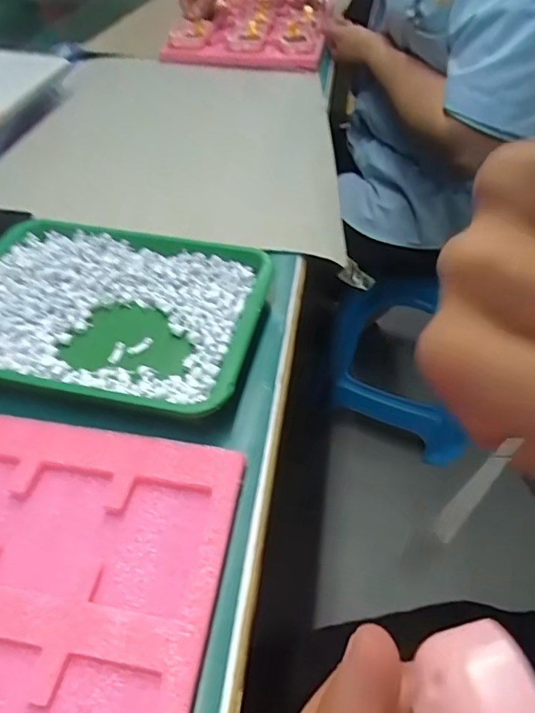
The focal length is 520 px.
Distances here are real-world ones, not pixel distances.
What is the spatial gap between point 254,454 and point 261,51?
2.289ft

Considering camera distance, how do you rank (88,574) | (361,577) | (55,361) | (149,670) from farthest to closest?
(361,577)
(55,361)
(88,574)
(149,670)

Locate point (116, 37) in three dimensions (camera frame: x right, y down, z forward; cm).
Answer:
(-24.1, -51.0, 84.2)

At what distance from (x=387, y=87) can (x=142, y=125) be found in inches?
14.92

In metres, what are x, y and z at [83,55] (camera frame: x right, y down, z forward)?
(-0.274, -0.449, 0.786)

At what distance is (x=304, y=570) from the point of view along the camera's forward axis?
1.15 meters

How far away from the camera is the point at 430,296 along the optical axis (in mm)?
940

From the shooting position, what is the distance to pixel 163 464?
27.9 centimetres

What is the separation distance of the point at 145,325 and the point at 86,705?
233 mm

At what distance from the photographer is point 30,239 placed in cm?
41.9

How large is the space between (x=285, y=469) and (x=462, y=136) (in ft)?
2.65

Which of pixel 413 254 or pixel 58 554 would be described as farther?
pixel 413 254

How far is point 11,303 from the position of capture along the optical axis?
36.3 centimetres

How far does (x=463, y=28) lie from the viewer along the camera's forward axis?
60.7 cm

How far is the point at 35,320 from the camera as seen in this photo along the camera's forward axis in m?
0.36

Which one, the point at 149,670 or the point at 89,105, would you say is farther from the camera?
the point at 89,105

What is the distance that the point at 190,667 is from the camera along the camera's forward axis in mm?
213

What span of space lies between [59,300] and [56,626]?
0.749 ft

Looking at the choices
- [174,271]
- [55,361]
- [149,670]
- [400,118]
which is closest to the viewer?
[149,670]

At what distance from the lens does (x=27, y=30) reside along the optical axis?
1.29m

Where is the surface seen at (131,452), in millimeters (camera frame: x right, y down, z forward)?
(-75, 53, 284)

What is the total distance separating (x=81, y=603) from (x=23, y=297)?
0.23 metres

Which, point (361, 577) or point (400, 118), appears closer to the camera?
point (400, 118)
